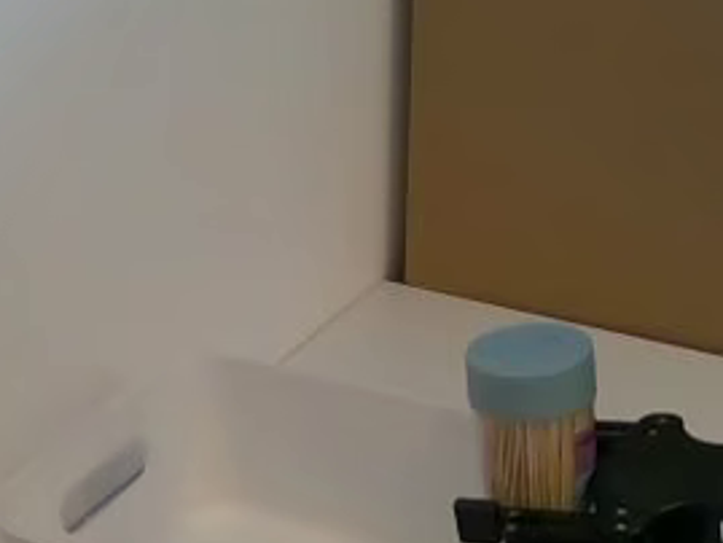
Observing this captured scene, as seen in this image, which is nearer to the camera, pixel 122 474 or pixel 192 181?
pixel 122 474

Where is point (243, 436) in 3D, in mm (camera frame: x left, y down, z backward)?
(73, 102, -645)

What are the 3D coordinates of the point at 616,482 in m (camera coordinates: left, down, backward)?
(-0.100, 0.083, -0.419)

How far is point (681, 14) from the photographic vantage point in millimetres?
822

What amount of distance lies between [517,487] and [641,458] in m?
0.051

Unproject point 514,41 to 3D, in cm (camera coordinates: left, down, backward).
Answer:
(-12.0, -18.1, -88.8)

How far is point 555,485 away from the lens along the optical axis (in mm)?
421

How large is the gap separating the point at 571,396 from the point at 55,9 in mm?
351

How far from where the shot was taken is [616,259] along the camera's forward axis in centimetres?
90.1

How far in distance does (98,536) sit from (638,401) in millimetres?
433

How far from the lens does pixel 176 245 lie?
28.12 inches

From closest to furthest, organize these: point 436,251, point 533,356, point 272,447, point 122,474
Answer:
point 533,356
point 122,474
point 272,447
point 436,251

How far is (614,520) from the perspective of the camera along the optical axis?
1.318 ft

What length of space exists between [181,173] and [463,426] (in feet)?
0.861

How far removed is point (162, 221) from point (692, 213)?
421 millimetres

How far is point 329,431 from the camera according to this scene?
0.619 meters

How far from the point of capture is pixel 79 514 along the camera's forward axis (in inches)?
22.36

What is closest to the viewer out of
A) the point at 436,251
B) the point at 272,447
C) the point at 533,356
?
the point at 533,356

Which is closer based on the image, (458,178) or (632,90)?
(632,90)

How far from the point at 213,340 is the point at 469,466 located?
0.259 metres

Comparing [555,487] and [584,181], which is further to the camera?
[584,181]

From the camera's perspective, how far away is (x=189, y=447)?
0.644 meters

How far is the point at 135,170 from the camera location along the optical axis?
0.662 m
